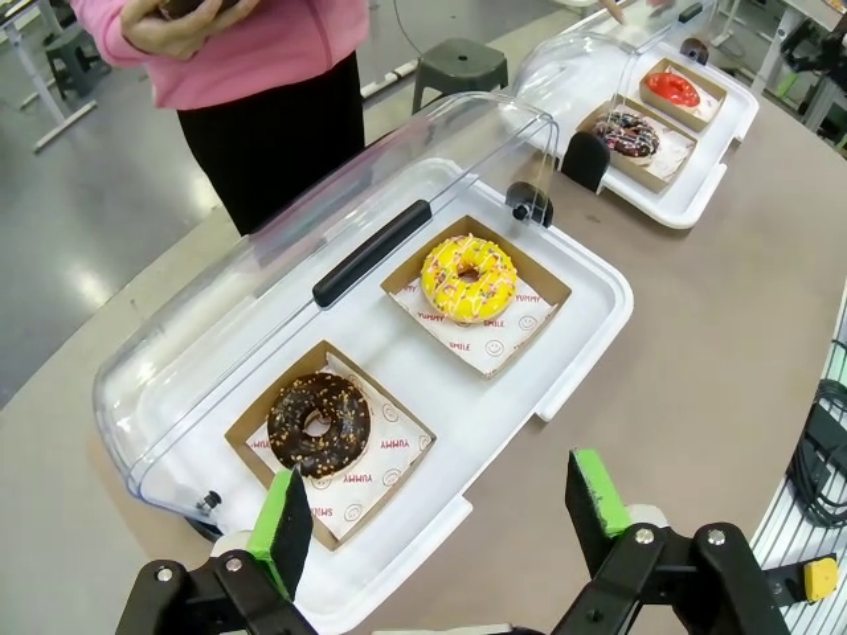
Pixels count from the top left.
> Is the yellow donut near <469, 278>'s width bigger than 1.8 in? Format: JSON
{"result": true}
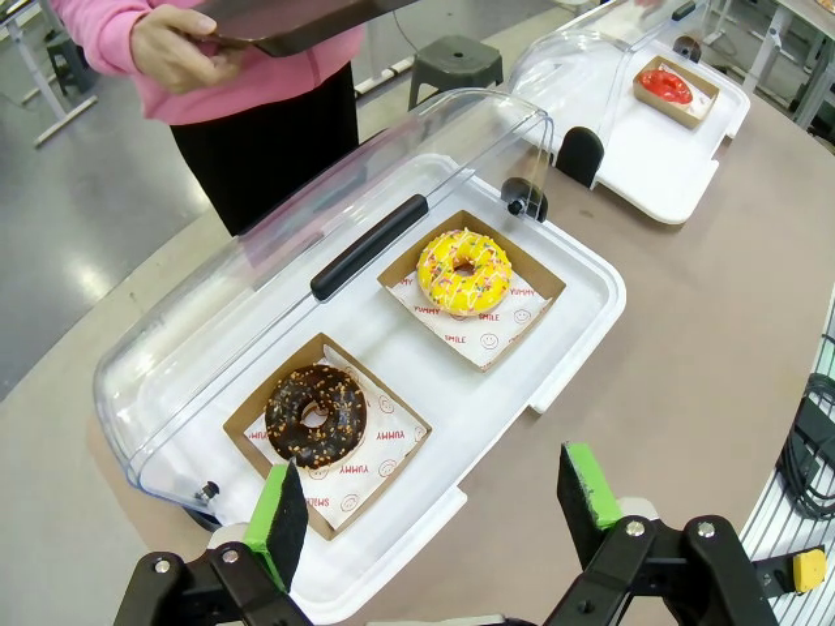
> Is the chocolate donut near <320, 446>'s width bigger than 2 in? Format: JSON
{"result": true}
